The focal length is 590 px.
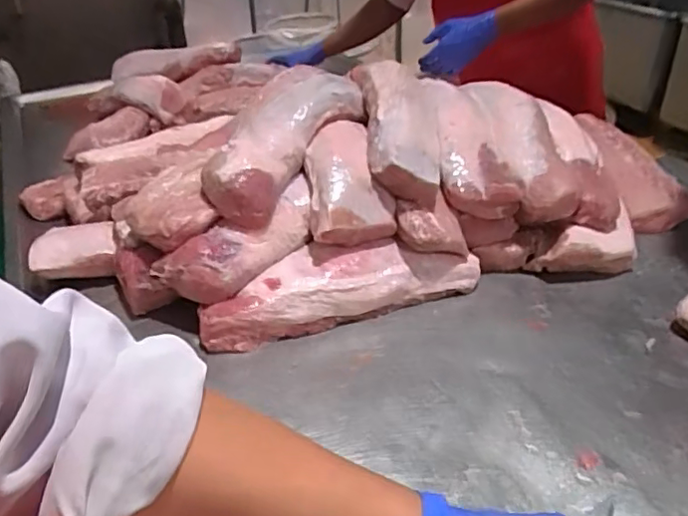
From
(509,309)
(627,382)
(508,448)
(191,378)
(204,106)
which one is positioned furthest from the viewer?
(204,106)

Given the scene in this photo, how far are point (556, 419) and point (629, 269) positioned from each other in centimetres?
40.0

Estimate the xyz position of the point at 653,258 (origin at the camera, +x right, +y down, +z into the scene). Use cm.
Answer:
(52.3, 0.1, 102.0)

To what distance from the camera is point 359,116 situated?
1037mm

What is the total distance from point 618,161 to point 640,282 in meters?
0.352

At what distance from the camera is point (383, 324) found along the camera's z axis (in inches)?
34.44

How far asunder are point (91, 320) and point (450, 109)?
2.762ft

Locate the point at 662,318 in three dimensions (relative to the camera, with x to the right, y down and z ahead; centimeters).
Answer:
(46.2, 8.8, 87.6)

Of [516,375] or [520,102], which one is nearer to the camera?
[516,375]

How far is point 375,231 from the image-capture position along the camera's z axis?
883 mm

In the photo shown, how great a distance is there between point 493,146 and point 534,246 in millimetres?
184

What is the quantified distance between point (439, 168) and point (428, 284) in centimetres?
18.5

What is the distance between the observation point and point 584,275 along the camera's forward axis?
972 millimetres

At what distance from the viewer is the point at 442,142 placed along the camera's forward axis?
3.272 feet

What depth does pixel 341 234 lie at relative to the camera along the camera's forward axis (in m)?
0.860

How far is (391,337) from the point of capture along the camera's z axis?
852mm

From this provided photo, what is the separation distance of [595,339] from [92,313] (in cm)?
70.3

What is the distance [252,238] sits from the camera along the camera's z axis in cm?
84.7

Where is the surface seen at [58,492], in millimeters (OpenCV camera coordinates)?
(-128, 105, 257)

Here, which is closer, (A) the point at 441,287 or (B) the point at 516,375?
(B) the point at 516,375

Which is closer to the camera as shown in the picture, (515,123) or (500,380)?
(500,380)

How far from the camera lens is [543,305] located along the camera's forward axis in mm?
907

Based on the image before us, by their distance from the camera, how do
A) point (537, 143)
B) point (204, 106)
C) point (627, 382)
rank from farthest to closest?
point (204, 106) > point (537, 143) > point (627, 382)
